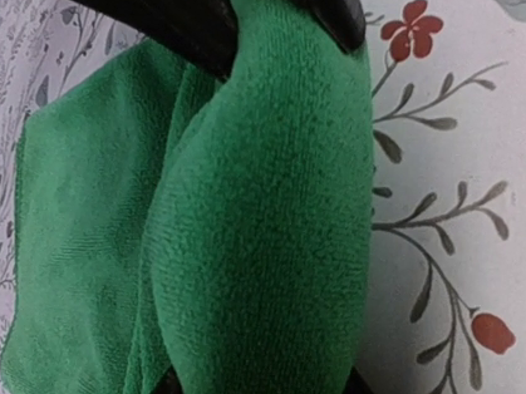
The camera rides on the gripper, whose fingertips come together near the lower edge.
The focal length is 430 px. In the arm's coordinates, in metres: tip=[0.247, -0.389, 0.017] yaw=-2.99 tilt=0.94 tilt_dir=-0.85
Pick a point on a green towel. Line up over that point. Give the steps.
Green towel: at (193, 212)
Where the gripper would land: (293, 376)
Gap right in the picture ~ 0.010 m (measured parallel to the ground, though from here the point appears left of the landing spot)
Gap up in the picture ~ 0.037 m
Picture right, in the arm's axes = (cos(yaw), sin(yaw)) = (cos(-2.99), sin(-2.99)) = (-0.989, -0.151)
Picture up, in the arm's axes = (-sin(yaw), cos(yaw)) = (0.151, -0.989)
Move = gap right * picture right + gap up * picture up = 0.010 * (-0.989, -0.151) + 0.037 * (0.151, -0.989) = (-0.004, -0.038) m
New position = tip + move = (0.247, -0.389) + (-0.004, -0.038) = (0.243, -0.427) m
Distance to move = sqrt((-0.004)**2 + (-0.038)**2) = 0.038 m
Lined up before moving (within 0.02 m)? 0.038 >= 0.02, so no
